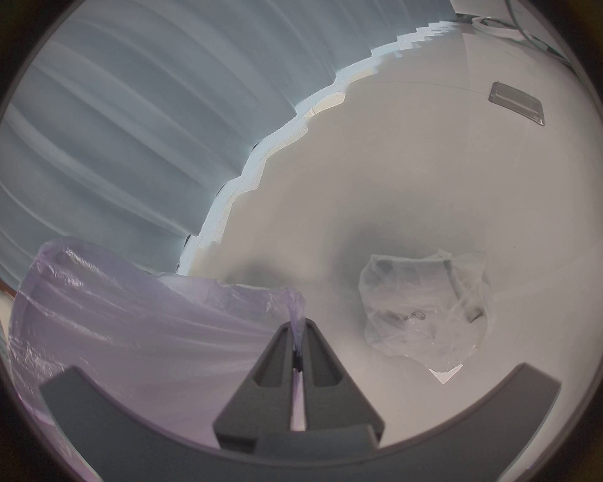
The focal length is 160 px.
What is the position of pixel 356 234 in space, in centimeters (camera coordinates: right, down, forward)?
(6.8, -0.8, 18.8)

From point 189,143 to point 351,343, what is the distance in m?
0.500

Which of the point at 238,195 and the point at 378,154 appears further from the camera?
the point at 238,195

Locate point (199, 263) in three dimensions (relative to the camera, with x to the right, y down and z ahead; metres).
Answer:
(-0.281, 0.061, 0.404)

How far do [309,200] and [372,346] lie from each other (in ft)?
0.696

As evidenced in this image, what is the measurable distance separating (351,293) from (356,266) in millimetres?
30

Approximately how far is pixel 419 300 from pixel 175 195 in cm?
52.2

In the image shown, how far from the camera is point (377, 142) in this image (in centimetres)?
21.8

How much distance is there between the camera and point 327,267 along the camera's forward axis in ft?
0.636

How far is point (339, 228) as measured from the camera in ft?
0.676

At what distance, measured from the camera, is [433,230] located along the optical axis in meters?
0.135

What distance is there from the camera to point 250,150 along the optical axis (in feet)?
1.428

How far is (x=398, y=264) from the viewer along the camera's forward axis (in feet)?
0.232

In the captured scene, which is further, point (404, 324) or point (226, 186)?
point (226, 186)

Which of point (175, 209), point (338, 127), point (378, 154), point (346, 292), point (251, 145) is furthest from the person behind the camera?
point (251, 145)

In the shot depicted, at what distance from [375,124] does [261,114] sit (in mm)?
296

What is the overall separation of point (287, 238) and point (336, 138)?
0.716 feet

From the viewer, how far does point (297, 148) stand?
0.348 metres

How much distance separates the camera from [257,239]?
28.9 centimetres

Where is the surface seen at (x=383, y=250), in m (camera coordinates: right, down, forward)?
(0.089, 0.009, 0.162)

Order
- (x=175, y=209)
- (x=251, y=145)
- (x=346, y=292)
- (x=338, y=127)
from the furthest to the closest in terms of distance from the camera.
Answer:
(x=251, y=145) > (x=175, y=209) > (x=338, y=127) > (x=346, y=292)

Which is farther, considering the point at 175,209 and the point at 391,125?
the point at 175,209

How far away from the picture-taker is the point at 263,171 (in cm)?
39.1
